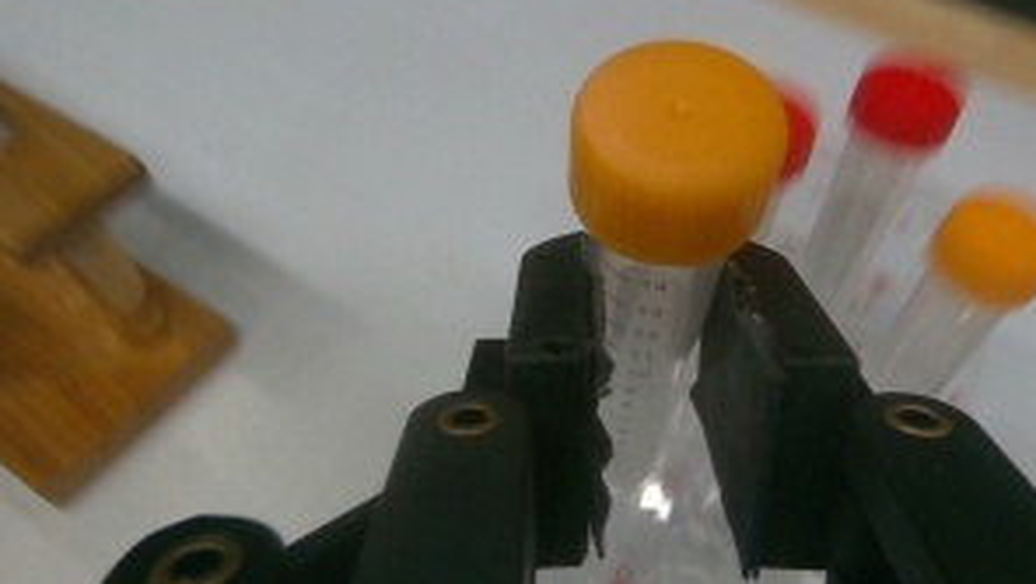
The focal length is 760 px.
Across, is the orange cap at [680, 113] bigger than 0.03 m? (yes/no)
no
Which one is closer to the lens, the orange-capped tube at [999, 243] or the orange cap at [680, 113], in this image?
The closer one is the orange cap.
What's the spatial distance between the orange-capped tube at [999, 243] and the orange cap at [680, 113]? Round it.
Straight line: 4 in.
